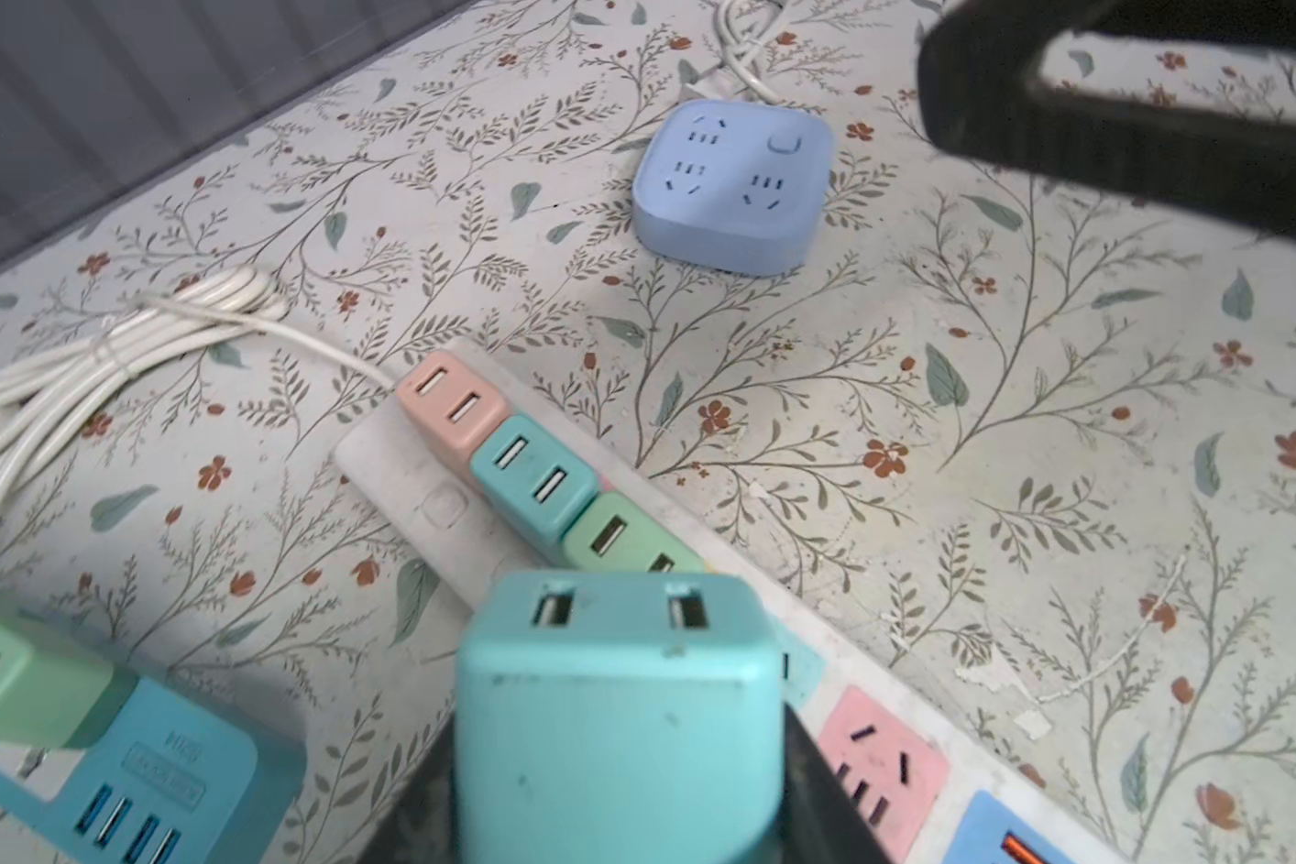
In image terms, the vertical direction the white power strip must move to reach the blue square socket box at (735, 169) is up.
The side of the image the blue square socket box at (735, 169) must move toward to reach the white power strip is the left.
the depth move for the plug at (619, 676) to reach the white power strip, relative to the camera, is farther
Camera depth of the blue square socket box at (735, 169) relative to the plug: farther.
